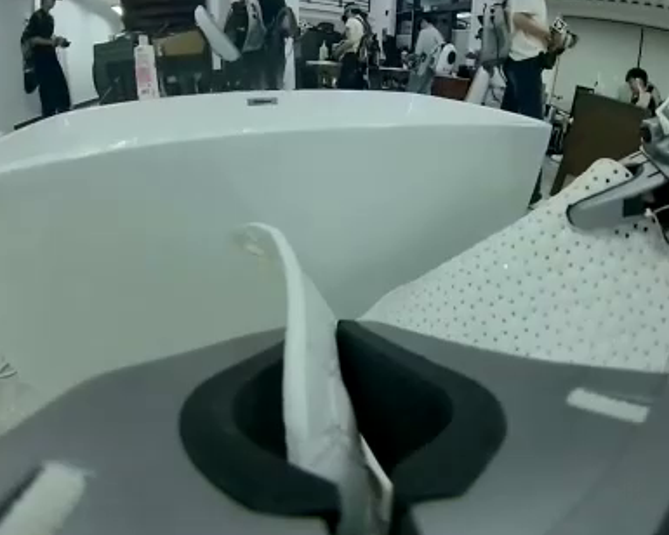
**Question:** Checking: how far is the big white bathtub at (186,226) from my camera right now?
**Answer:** 0.325 m

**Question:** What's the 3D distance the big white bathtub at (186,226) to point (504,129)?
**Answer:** 0.657 m

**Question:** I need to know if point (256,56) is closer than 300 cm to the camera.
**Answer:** yes

